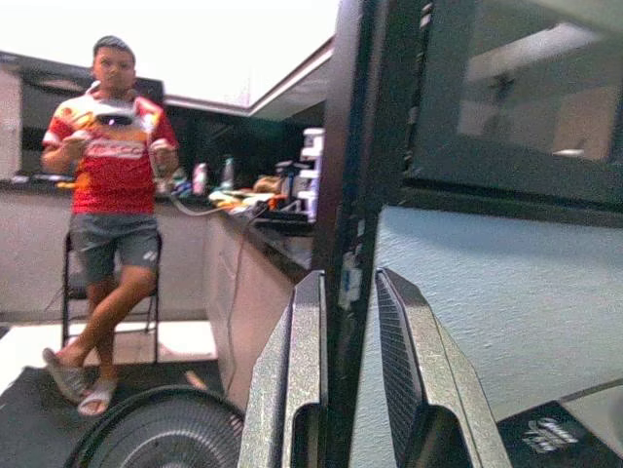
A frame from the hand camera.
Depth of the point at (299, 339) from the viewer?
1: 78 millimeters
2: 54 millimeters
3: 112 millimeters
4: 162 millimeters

1

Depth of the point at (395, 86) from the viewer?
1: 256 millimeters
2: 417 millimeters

2

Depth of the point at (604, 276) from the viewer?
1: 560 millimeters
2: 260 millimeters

1

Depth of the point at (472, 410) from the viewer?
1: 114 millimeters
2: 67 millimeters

2

